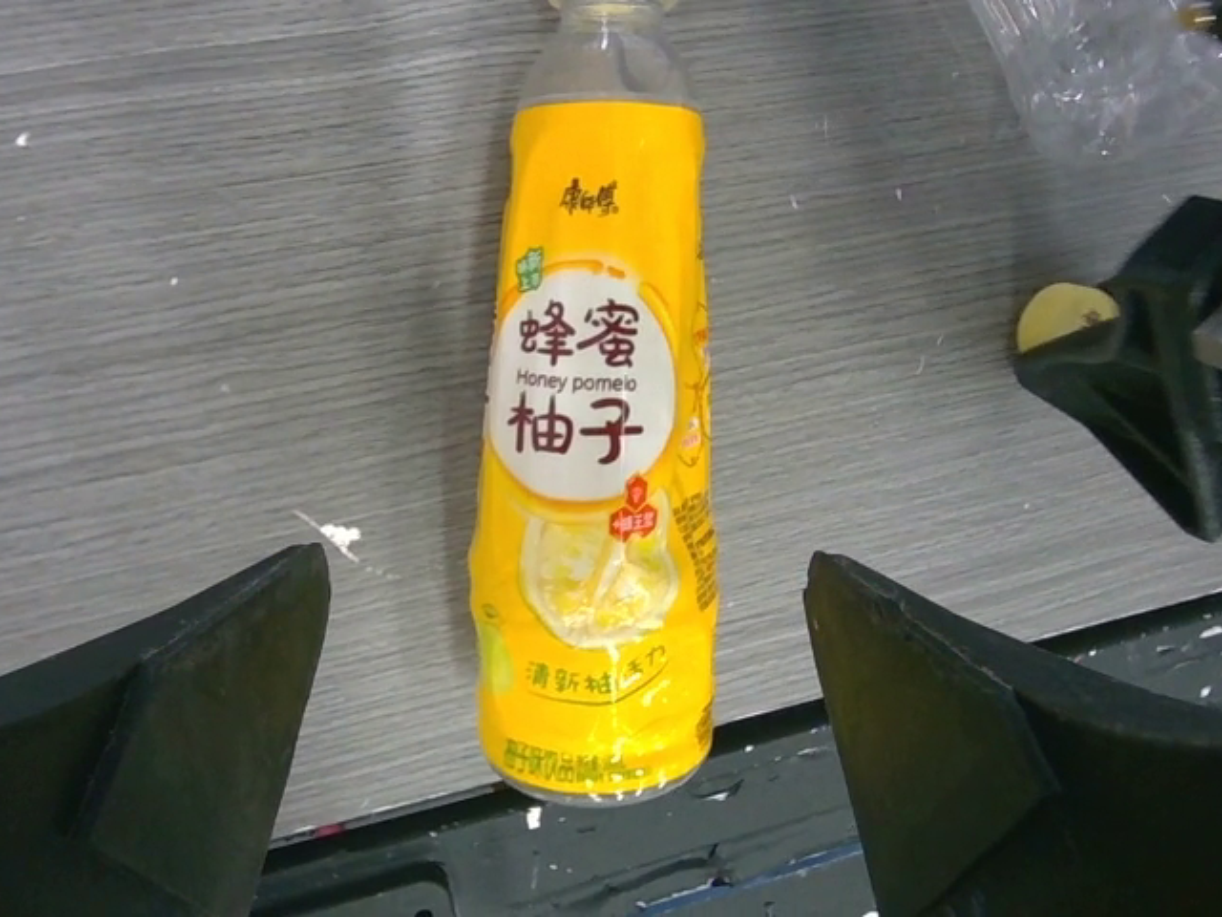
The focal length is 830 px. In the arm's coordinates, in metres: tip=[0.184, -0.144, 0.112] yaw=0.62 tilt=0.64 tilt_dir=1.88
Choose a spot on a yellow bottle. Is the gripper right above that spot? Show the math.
Yellow bottle: at (594, 384)
Spot straight below the gripper: (515, 483)
Gap right in the picture ≈ 0.017 m
Gap up in the picture ≈ 0.024 m
Picture right, in the arm's axes = (cos(yaw), sin(yaw)) = (cos(0.62), sin(0.62)) = (0.814, 0.581)
Picture up, in the arm's axes = (-sin(yaw), cos(yaw)) = (-0.581, 0.814)
Move = gap right × picture right + gap up × picture up = 0.017 × (0.814, 0.581) + 0.024 × (-0.581, 0.814) = (0.000, 0.029) m
Target = tip + move = (0.184, -0.144) + (0.000, 0.029) = (0.184, -0.115) m
Length of the move = √(0.000² + 0.029²) = 0.029 m
Lined up (within 0.02 m)? 0.029 ≥ 0.02, so no
